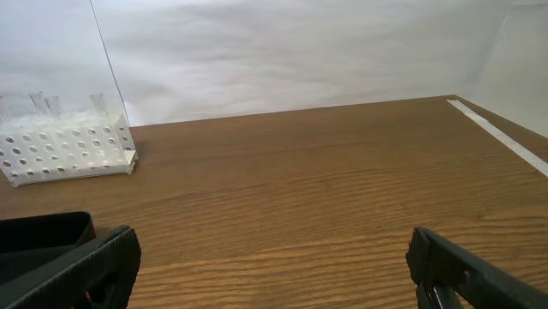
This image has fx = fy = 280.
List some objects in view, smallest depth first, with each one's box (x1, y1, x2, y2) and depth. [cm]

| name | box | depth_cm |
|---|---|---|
| black plastic bin | [0, 212, 96, 286] | 32.4 |
| white perforated rack | [0, 110, 137, 186] | 41.1 |

